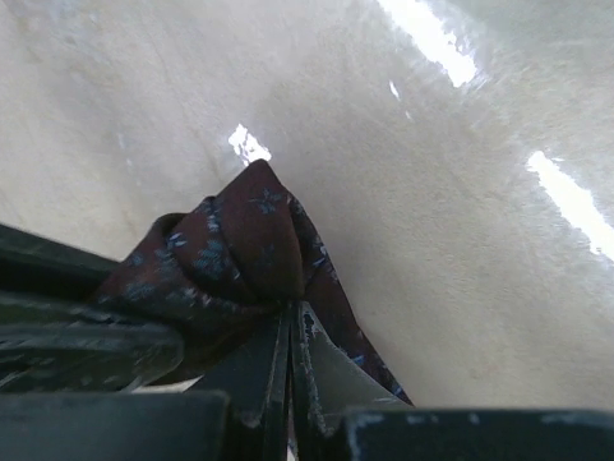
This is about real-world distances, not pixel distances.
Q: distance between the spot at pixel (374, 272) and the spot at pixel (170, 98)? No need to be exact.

10 cm

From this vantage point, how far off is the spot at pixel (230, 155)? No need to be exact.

That's 18 cm.

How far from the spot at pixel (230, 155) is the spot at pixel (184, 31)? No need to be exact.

Roughly 5 cm in a straight line.

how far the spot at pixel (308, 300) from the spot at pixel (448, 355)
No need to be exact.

~6 cm

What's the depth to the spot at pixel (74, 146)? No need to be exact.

Approximately 20 cm.

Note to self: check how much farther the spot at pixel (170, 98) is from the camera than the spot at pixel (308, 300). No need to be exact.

The spot at pixel (170, 98) is farther by 5 cm.

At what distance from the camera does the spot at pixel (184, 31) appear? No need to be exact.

The spot at pixel (184, 31) sits about 18 cm away.

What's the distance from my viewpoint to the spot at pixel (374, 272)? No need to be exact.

Maybe 17 cm.

